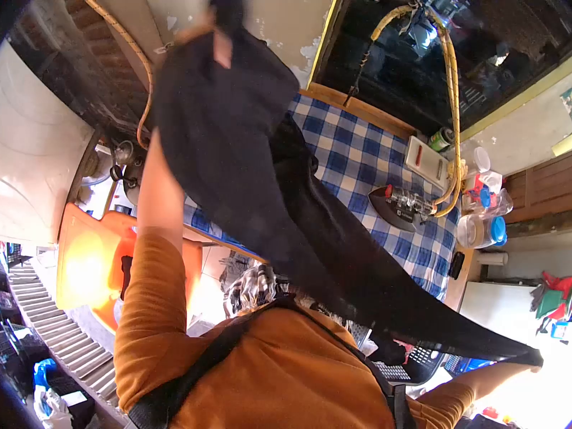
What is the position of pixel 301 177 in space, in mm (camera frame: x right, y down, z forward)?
(41, -100, 589)

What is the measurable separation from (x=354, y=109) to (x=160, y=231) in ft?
2.332

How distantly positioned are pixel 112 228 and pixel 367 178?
3.091ft

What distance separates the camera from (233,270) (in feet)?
4.074

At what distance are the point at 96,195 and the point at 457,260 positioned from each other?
7.090 ft

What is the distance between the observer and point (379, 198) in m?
0.644

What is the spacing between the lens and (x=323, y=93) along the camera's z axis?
28.56 inches

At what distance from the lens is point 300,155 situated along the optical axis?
59.8 cm

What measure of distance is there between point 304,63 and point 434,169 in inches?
23.12

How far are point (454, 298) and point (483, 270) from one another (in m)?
1.407

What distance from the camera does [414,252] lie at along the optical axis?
2.075 ft

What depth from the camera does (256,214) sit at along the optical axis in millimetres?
565

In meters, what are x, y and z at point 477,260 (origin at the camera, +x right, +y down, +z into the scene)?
(1.768, 0.448, 1.437)

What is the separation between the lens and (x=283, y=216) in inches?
22.20

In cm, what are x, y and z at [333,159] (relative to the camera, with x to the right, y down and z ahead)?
(14.5, -16.9, 64.7)

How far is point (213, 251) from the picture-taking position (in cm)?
129.4

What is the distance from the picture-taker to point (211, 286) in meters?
1.142

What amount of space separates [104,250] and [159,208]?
0.716 m
